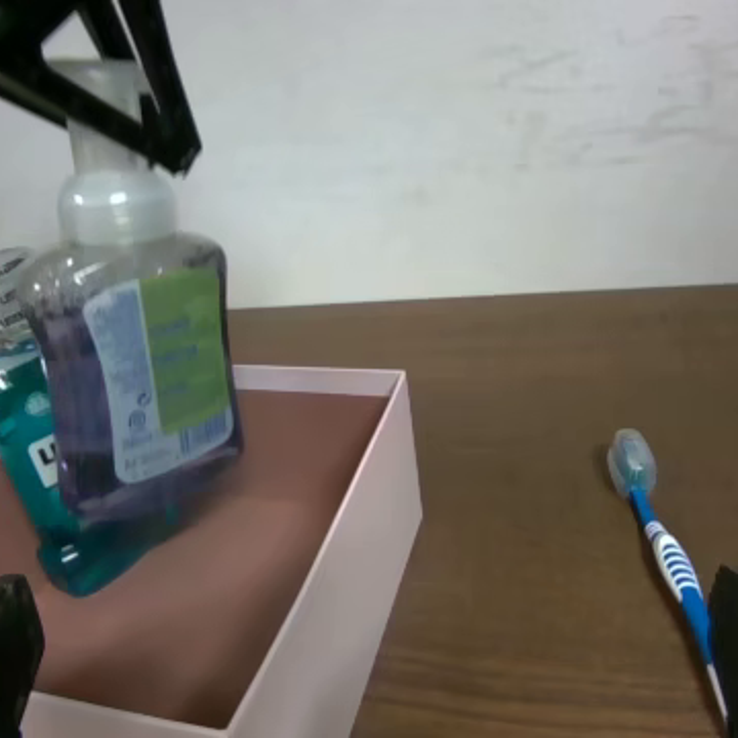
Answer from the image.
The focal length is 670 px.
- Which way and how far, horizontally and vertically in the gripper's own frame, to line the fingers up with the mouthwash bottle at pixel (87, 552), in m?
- 0.137 m to the left, then 0.153 m down
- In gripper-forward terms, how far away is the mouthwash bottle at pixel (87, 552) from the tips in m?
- about 0.193 m
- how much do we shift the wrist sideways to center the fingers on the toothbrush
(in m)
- 0.146 m to the right
